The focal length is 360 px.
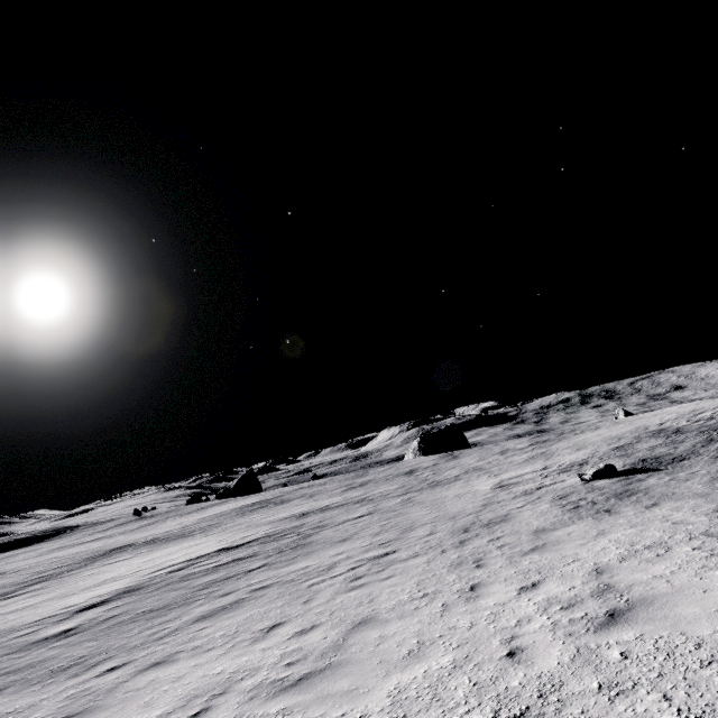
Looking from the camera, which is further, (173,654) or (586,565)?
(173,654)

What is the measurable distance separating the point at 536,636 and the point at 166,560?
2393cm

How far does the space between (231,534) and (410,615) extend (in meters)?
24.6

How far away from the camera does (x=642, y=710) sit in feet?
9.18

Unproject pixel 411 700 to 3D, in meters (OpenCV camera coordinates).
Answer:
(0.55, 3.63, 3.81)

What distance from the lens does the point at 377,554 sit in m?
11.6

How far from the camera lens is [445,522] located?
14180mm

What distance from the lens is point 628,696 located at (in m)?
2.99

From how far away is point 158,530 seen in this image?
4447 cm

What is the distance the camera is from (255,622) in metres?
7.95

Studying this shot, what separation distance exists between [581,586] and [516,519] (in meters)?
6.67

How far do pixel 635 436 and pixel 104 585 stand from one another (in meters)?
35.6

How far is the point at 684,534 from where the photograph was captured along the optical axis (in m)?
6.57

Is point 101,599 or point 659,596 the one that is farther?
point 101,599

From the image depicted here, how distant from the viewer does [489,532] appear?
1097 centimetres

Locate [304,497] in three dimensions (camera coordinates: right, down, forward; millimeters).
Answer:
(-6740, 17162, 44469)

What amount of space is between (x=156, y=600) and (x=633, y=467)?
2027cm

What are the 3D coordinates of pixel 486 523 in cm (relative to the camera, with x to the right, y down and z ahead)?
(437, 564, 1232)

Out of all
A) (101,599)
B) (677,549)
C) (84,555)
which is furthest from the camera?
(84,555)

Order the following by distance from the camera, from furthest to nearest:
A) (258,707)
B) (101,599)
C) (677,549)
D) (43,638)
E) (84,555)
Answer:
1. (84,555)
2. (101,599)
3. (43,638)
4. (677,549)
5. (258,707)

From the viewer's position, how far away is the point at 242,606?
31.1 ft

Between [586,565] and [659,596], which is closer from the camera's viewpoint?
[659,596]

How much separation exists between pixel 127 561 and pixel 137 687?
1011 inches
